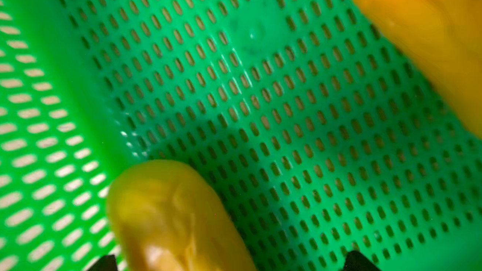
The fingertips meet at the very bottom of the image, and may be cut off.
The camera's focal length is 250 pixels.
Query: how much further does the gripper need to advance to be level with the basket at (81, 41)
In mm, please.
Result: 80mm
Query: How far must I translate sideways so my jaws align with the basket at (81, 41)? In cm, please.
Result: left by 8.1cm
